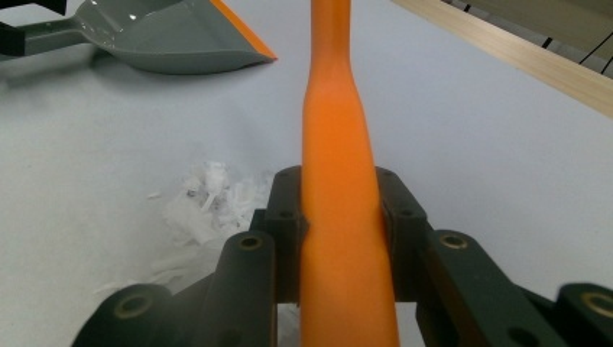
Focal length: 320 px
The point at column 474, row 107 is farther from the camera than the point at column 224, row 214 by 0.066 m.
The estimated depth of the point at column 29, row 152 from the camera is 0.222 m.
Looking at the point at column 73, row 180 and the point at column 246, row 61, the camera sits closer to the point at column 73, row 180.
